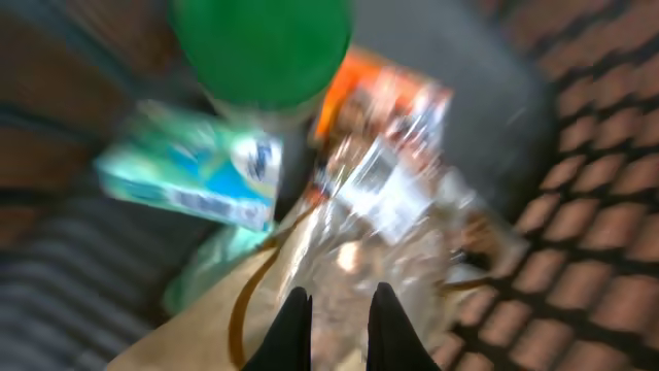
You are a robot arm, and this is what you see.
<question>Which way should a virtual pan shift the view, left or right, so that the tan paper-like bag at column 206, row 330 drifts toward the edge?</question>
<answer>right</answer>
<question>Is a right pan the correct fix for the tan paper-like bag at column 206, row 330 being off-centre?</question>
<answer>no</answer>
